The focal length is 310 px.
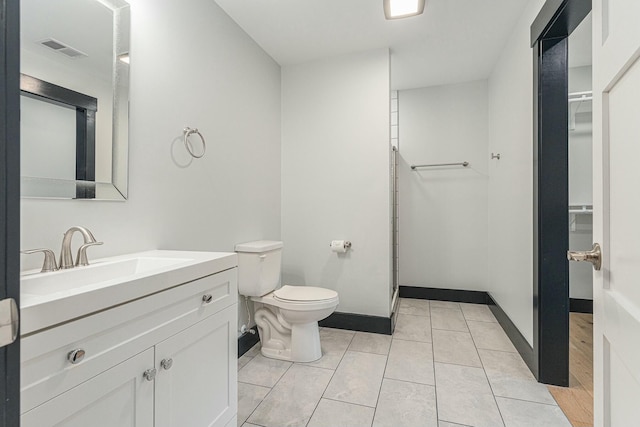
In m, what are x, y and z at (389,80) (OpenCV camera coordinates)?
(0.57, -1.09, 2.57)

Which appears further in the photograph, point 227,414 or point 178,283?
point 227,414

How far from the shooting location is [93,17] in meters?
1.31

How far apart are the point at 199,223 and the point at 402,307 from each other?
7.55 ft

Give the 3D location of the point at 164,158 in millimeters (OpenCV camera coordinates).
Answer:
(-800, -283, 1617)

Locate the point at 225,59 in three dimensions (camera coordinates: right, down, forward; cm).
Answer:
(-63, -103, 211)

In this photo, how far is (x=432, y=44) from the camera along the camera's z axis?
2.55 m

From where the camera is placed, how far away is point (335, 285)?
108 inches

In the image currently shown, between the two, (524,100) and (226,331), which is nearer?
(226,331)

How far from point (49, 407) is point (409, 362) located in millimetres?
1924

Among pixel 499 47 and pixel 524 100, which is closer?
pixel 524 100

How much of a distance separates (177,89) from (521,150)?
2.20 metres

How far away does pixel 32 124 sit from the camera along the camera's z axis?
3.61 ft

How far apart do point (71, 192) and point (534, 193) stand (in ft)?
7.61

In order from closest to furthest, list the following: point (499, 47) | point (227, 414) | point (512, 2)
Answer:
point (227, 414)
point (512, 2)
point (499, 47)

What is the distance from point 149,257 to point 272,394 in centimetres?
101

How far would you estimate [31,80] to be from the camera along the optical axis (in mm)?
1103

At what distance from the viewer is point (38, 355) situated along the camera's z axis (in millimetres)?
651

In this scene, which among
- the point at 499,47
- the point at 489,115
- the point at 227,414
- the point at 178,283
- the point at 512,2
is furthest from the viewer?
the point at 489,115

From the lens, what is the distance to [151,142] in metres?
1.55

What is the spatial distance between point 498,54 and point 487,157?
3.25 feet

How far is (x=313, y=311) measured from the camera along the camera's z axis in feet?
6.70

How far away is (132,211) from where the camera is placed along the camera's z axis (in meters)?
1.44
